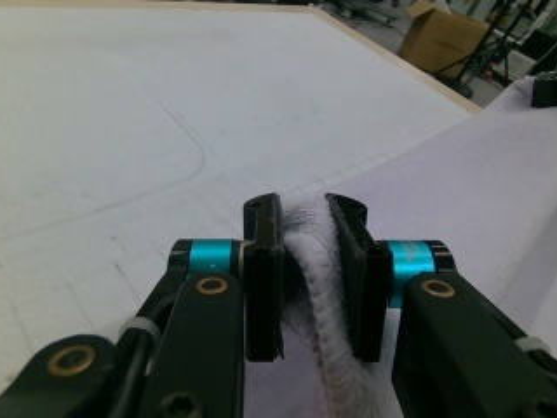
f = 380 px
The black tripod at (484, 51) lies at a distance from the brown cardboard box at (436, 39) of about 0.349 m.
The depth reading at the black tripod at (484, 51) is 2.495 m.
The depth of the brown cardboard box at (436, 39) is 2.461 m.
